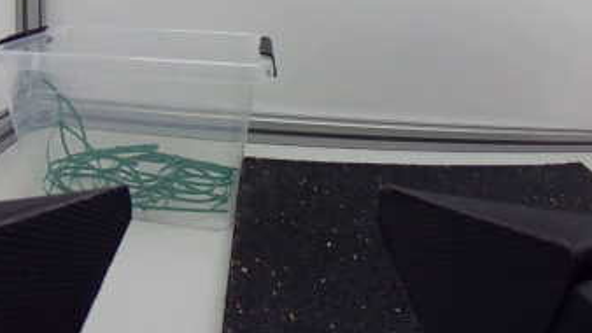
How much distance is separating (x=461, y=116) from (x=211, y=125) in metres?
0.512

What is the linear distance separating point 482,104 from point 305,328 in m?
0.563

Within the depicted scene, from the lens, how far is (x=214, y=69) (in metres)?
0.307

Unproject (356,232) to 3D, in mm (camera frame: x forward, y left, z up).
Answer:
(402, -62, -68)

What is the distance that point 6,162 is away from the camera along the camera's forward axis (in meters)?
0.426

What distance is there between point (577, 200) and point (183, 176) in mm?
536

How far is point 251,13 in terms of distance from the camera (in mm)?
574

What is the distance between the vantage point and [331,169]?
52.5cm

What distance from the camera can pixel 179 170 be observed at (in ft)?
1.172

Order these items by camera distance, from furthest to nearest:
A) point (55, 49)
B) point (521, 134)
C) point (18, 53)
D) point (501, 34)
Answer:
point (521, 134) > point (501, 34) > point (55, 49) > point (18, 53)

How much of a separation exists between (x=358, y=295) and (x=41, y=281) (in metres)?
0.287

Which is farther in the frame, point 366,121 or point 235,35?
point 366,121

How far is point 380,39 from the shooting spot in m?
0.608

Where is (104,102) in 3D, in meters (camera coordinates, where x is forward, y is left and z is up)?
(0.317, 0.168, 0.052)

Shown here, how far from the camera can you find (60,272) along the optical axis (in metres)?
0.068

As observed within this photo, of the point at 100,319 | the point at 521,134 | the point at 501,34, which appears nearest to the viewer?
the point at 100,319

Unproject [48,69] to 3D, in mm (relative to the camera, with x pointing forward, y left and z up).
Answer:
(296, 220, 79)

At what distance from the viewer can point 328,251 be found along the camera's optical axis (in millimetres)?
370

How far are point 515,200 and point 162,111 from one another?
17.53 inches

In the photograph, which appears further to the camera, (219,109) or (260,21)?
(260,21)

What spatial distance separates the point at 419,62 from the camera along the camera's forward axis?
629 mm

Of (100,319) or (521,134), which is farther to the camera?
(521,134)

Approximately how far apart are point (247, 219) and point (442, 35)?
45.2 cm
